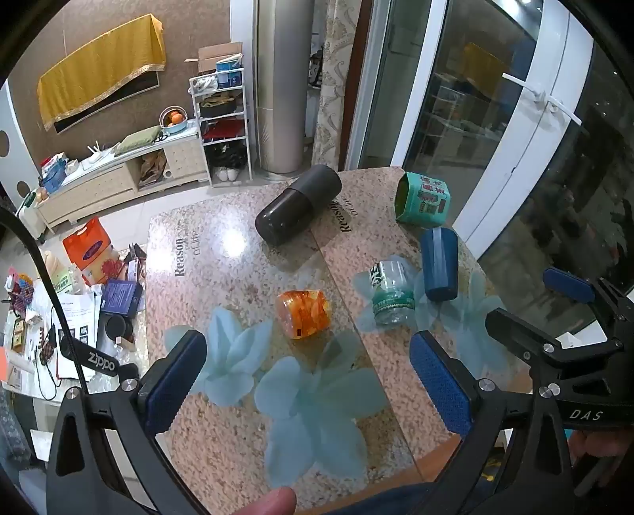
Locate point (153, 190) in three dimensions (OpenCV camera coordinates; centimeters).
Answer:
(-122.1, -56.3, 152.6)

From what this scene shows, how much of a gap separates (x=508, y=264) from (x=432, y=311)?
54.00 inches

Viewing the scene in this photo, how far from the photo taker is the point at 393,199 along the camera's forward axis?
530mm

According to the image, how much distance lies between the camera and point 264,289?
382 mm

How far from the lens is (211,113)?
1.19 meters

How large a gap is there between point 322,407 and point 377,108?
1.70 m

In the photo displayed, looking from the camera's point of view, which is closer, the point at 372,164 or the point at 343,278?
the point at 343,278

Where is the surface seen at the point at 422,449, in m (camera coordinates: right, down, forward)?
(0.160, 0.269, 0.249)

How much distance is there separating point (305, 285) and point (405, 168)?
40.59 inches

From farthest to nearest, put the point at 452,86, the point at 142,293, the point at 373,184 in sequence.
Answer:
the point at 452,86, the point at 142,293, the point at 373,184

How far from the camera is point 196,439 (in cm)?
24.1

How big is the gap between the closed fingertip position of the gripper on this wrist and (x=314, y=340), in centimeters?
22.4

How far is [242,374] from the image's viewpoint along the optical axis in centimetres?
30.4

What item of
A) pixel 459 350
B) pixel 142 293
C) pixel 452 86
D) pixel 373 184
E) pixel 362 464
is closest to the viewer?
pixel 362 464

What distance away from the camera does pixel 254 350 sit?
1.069ft

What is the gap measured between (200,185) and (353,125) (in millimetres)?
1195

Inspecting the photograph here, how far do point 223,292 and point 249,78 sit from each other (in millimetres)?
1482

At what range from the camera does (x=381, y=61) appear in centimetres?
104.7

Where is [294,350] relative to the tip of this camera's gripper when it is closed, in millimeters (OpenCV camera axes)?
(-24, 88, 201)

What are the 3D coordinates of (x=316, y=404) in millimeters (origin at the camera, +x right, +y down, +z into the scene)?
(7, 190, 289)

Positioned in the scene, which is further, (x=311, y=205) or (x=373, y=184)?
(x=373, y=184)

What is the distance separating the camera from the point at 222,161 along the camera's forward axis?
1.60 meters

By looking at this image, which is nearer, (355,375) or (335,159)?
(355,375)

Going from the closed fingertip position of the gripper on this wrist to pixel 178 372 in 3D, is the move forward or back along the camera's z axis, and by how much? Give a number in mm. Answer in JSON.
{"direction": "back", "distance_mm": 51}

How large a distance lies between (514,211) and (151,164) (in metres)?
2.22

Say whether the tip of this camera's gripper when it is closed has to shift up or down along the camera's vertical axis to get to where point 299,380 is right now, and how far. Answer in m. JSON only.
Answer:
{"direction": "down", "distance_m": 0.126}

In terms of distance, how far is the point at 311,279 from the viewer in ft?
1.31
